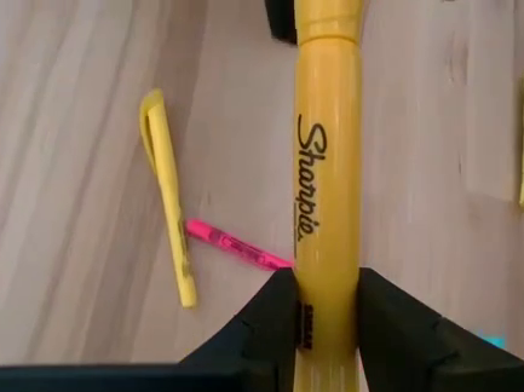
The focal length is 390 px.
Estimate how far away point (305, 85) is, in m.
0.093
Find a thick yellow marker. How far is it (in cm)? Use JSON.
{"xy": [328, 18], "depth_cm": 8.9}
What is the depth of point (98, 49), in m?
0.255
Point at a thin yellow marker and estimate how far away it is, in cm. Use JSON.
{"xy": [153, 121], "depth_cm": 24.2}
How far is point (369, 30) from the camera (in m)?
0.303
